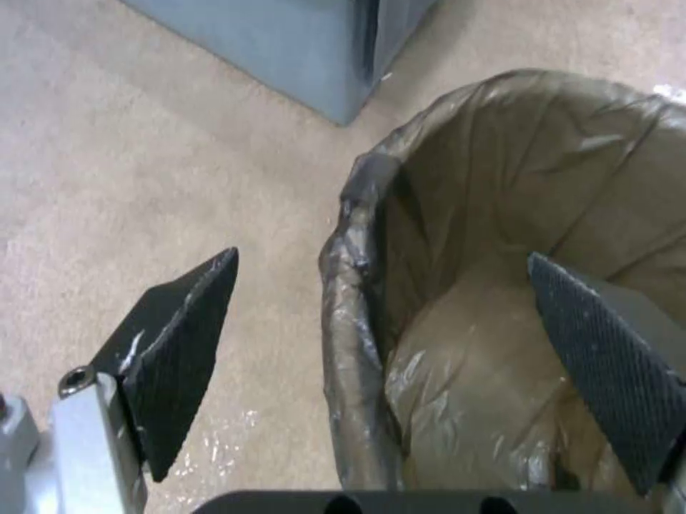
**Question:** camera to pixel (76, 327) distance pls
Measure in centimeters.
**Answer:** Pixel (76, 327) sits about 39.7 centimeters away.

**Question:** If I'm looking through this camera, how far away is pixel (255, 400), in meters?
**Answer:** Estimated at 0.365 meters.

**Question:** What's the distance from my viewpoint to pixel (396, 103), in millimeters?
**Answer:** It's about 553 millimeters away.

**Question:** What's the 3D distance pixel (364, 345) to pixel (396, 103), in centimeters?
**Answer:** Roughly 47.0 centimeters in a straight line.

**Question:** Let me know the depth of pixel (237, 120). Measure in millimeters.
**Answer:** Pixel (237, 120) sits about 534 millimeters away.

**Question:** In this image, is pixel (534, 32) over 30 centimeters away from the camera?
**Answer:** Yes

